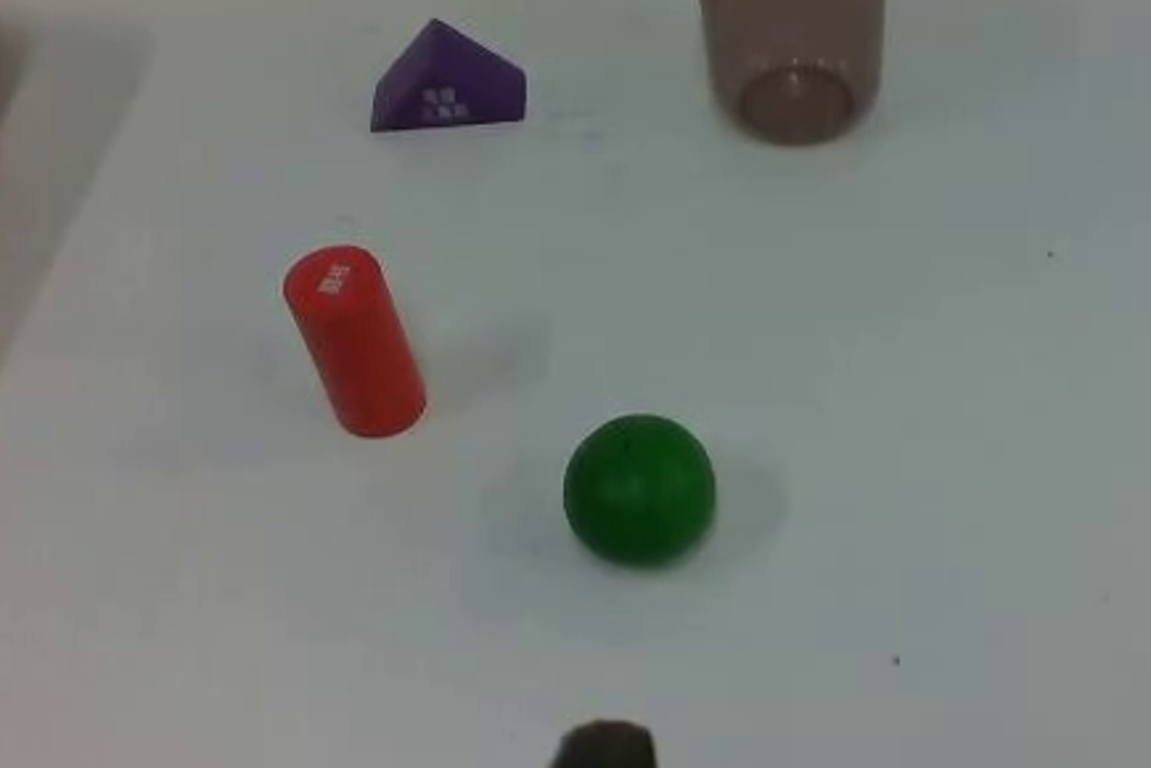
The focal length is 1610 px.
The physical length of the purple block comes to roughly 52 millimetres.
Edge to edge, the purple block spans 37 millimetres.
